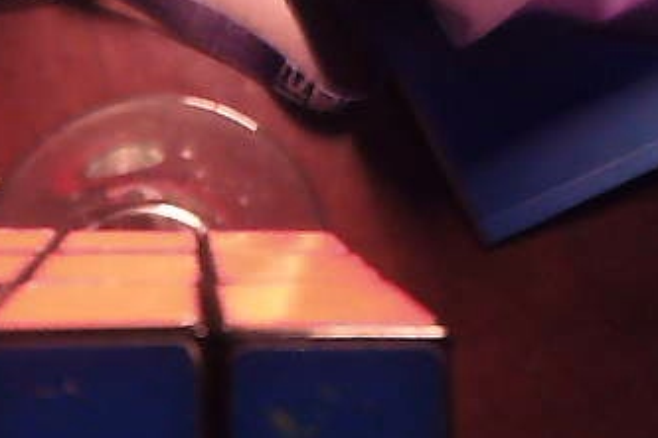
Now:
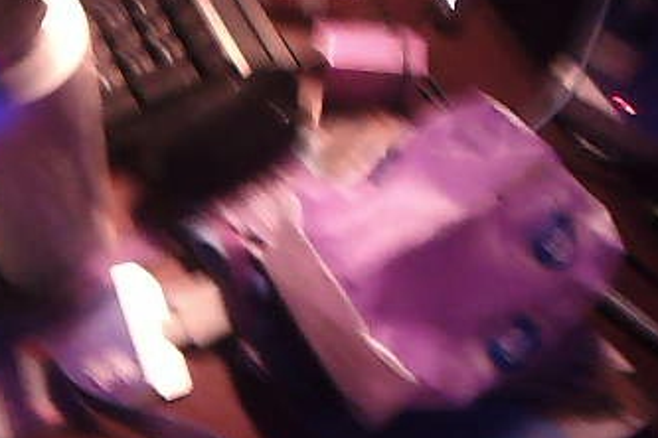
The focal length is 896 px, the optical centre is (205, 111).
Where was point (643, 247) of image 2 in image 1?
out of view
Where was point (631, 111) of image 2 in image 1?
out of view
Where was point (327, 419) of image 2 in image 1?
[401, 29]
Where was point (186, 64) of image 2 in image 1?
out of view
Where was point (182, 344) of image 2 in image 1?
out of view
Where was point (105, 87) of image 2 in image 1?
out of view
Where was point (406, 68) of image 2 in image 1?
out of view
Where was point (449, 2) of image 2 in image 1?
out of view
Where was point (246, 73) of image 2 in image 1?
out of view
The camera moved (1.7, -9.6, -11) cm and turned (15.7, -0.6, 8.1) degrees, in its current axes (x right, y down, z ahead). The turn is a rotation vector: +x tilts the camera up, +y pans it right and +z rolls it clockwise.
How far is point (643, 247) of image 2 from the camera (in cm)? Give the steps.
Same point in image 1: out of view, so can't triangulate
Estimated depth ≈ 48.2 cm
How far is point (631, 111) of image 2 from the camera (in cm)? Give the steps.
Same point in image 1: out of view, so can't triangulate
Estimated depth ≈ 49.9 cm
